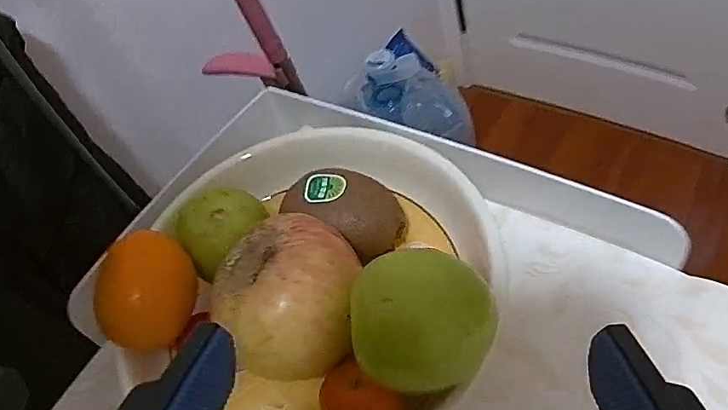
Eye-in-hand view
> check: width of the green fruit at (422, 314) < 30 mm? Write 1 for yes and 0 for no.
0
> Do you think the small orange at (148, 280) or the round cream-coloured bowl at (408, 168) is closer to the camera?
The small orange
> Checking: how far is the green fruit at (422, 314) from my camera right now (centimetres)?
17.3 cm
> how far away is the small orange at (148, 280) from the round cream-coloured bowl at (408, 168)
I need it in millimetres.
144 mm
